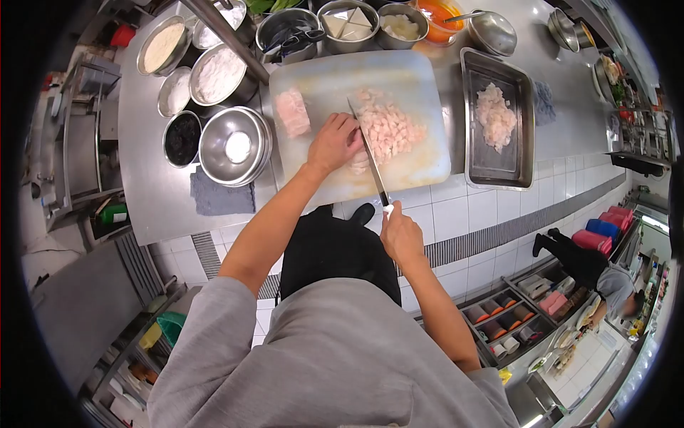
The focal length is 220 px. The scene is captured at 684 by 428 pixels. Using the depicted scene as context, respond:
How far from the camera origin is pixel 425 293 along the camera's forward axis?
0.36 meters

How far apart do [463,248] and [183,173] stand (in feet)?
5.85

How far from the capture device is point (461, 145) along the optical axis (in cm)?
52.3

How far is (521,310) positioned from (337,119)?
1729 millimetres

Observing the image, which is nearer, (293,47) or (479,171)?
(293,47)

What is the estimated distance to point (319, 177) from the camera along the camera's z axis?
427mm

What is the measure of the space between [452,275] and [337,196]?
146.4 centimetres

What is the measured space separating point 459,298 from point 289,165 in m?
1.77

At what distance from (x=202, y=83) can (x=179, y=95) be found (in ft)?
0.29

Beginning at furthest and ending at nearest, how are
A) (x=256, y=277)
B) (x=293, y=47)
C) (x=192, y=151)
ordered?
(x=192, y=151)
(x=293, y=47)
(x=256, y=277)

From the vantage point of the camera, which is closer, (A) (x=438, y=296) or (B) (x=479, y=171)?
(A) (x=438, y=296)

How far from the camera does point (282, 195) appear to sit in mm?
378

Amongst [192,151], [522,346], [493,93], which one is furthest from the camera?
[522,346]

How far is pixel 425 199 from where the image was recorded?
139.6 cm

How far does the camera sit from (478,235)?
1.58m

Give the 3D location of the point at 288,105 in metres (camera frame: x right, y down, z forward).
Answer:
(-0.118, -0.194, 0.361)

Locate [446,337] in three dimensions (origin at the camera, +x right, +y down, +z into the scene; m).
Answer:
(0.165, 0.223, 0.310)

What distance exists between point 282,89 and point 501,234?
6.213 feet

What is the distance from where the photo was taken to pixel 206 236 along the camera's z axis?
1321 millimetres

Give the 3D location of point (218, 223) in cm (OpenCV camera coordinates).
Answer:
(-35.8, 3.6, 50.7)

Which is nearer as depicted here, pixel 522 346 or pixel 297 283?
pixel 297 283

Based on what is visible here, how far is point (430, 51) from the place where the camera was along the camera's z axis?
0.44 m

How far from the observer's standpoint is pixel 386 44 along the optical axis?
1.384ft
